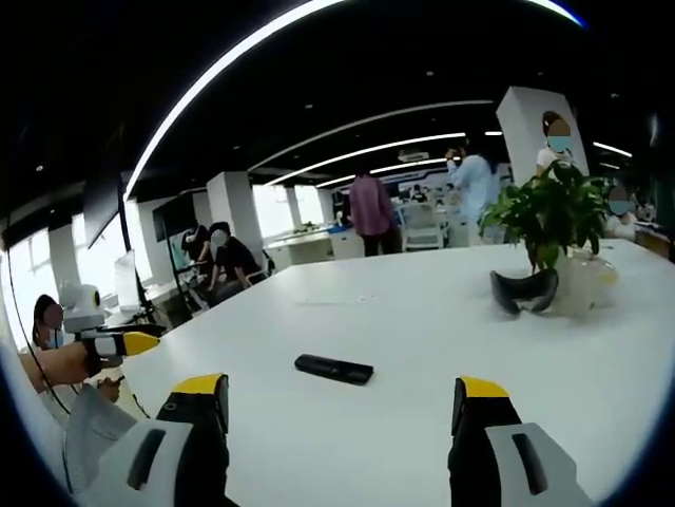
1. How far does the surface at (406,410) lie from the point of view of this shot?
9.8 inches
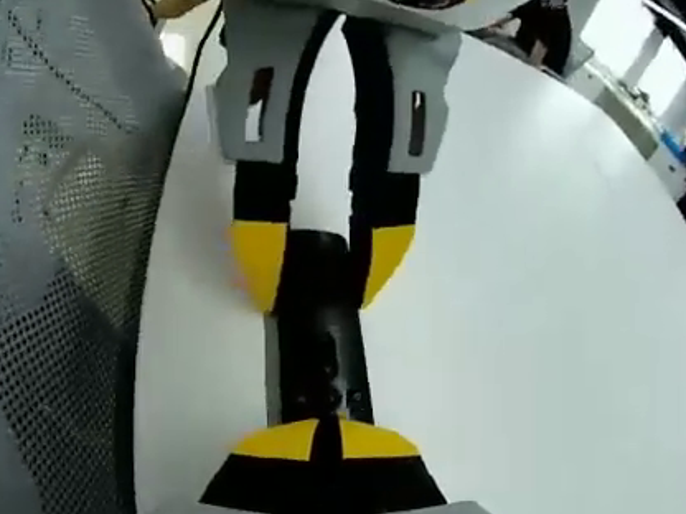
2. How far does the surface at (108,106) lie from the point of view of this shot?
6.3 inches
